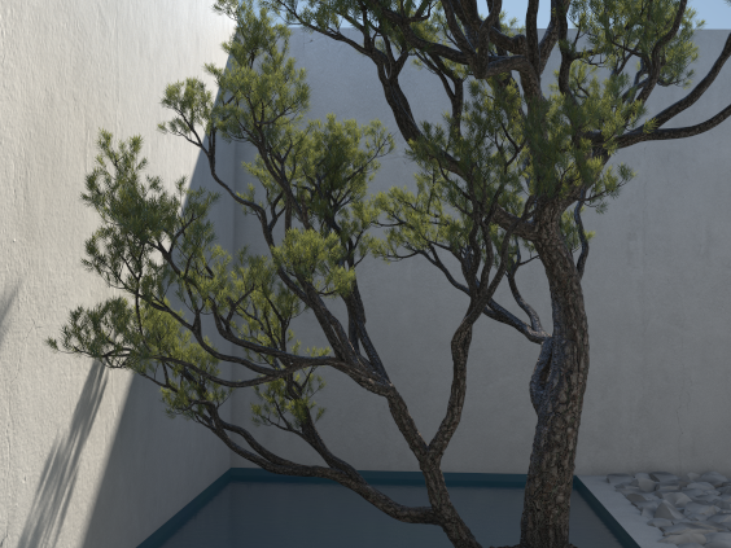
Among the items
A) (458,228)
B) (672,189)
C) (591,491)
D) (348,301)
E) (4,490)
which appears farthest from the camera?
(672,189)

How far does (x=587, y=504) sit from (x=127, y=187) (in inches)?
154

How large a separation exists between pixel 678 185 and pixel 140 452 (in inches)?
152

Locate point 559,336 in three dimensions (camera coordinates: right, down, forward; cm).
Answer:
(71, 23, 420)

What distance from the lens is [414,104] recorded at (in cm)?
715

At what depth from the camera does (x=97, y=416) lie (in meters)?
4.20

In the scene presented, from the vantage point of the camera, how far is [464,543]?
4.13 meters

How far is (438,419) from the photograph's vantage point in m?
7.09

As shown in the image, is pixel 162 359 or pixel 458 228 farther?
pixel 458 228

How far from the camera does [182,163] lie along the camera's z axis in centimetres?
562

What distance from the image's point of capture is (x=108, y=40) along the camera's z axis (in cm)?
431

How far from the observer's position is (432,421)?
7089 mm

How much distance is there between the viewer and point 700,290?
7029mm

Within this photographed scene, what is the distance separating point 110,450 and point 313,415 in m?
2.84

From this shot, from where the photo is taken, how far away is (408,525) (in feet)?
18.4

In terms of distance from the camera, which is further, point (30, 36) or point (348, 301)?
point (348, 301)

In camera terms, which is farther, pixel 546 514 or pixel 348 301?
pixel 348 301

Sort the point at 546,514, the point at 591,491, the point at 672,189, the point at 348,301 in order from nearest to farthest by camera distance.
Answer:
the point at 546,514 < the point at 348,301 < the point at 591,491 < the point at 672,189

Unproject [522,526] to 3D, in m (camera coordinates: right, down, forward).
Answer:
(0.57, 0.92, 4.14)

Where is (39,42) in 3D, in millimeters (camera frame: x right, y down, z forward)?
(-1000, -710, 3544)

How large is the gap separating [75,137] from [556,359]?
6.12ft

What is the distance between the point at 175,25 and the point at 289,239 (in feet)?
7.39

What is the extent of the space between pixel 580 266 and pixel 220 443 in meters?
3.11
